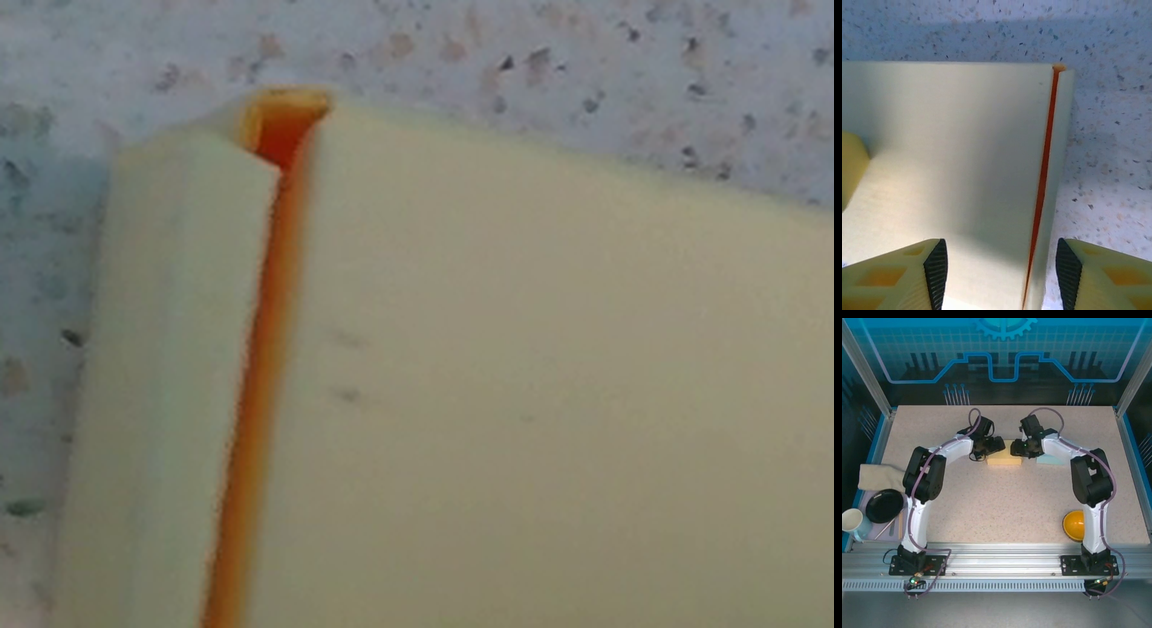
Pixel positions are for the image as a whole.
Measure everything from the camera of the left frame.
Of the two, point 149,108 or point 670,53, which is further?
point 670,53

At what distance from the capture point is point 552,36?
125 mm

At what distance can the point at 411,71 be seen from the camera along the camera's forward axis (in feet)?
0.387

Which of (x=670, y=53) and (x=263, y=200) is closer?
(x=263, y=200)

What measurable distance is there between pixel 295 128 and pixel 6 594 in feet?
0.190

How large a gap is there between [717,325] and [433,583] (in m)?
0.029

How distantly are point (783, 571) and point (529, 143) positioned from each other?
41 mm

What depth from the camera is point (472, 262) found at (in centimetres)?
7.7

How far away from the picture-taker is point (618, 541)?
0.276 feet

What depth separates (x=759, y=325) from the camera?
0.288ft

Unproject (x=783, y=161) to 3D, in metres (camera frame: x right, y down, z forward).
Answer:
(0.045, -0.019, 0.140)

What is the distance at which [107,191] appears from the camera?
10.5 cm

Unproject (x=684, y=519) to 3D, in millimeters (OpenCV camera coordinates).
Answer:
(20, 16, 86)

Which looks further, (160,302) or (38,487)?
(38,487)

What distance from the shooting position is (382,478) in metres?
0.075

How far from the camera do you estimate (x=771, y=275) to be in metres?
0.088

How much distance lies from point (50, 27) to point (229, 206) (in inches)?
1.72
